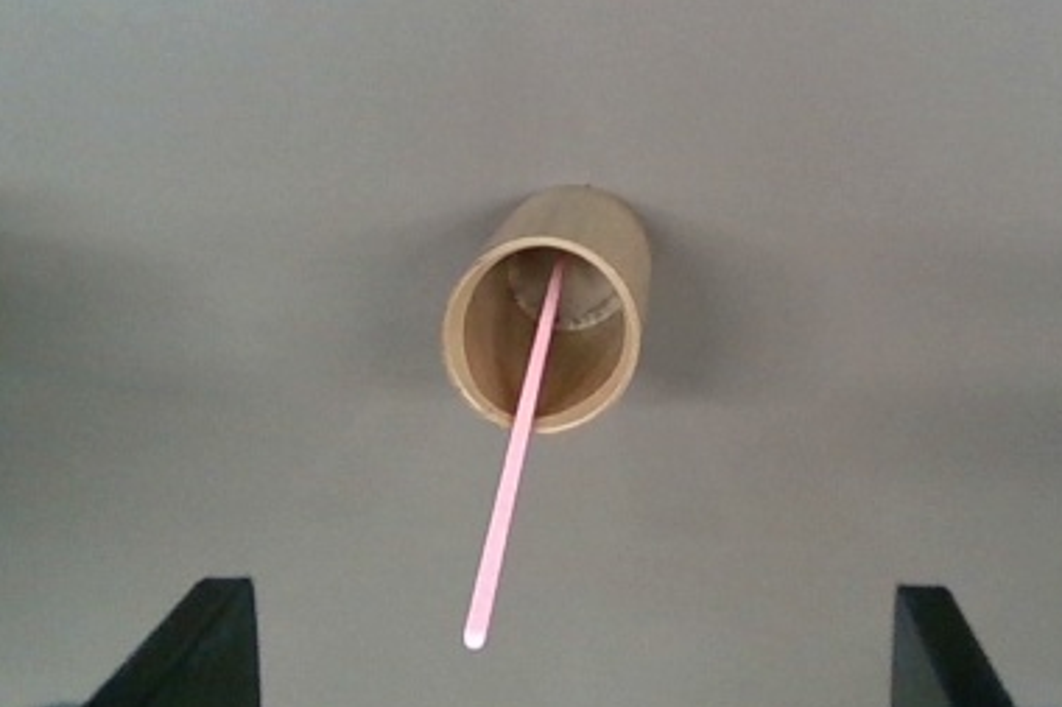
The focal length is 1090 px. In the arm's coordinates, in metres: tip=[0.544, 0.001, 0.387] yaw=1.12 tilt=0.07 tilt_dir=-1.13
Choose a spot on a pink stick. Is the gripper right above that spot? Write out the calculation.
Pink stick: at (554, 286)
Where the gripper would land: (661, 203)
Offset right in the picture ≈ -0.046 m
Offset up in the picture ≈ -0.027 m
Picture right, in the arm's axes = (cos(yaw), sin(yaw)) = (cos(1.12), sin(1.12)) = (0.436, 0.900)
Picture up, in the arm's axes = (-sin(yaw), cos(yaw)) = (-0.900, 0.436)
Move = offset right * picture right + offset up * picture up = -0.046 * (0.436, 0.900) + (-0.027) * (-0.900, 0.436) = (0.004, -0.053) m
Goal = tip + move = (0.544, 0.001) + (0.004, -0.053) = (0.548, -0.052) m
Length of the move = sqrt(0.004^2 + (-0.053)^2) = 0.053 m
Lined up (within 0.02 m)? 0.053 >= 0.02, so no
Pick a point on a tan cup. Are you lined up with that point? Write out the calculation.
Tan cup: at (585, 224)
Where the gripper would land: (661, 203)
Offset right in the picture ≈ -0.030 m
Offset up in the picture ≈ 0.004 m
Picture right, in the arm's axes = (cos(yaw), sin(yaw)) = (cos(1.12), sin(1.12)) = (0.436, 0.900)
Picture up, in the arm's axes = (-sin(yaw), cos(yaw)) = (-0.900, 0.436)
Move = offset right * picture right + offset up * picture up = -0.030 * (0.436, 0.900) + 0.004 * (-0.900, 0.436) = (-0.017, -0.025) m
Goal = tip + move = (0.544, 0.001) + (-0.017, -0.025) = (0.527, -0.024) m
Length of the move = sqrt((-0.017)^2 + (-0.025)^2) = 0.030 m
Lined up (within 0.02 m)? 0.030 >= 0.02, so no
